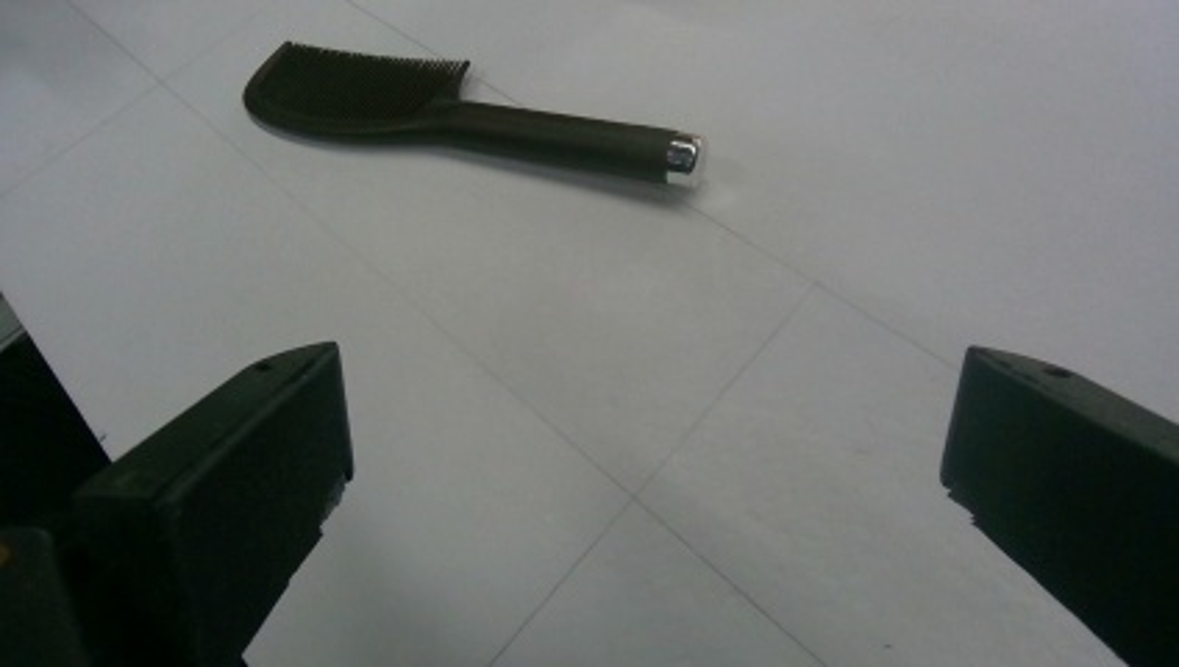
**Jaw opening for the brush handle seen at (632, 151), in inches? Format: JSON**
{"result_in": 0.7}

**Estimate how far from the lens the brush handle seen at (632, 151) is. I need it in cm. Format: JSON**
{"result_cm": 21.1}

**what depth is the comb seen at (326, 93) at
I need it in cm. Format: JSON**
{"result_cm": 26.5}

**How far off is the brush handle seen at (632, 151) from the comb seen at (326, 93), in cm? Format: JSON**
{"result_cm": 14.8}

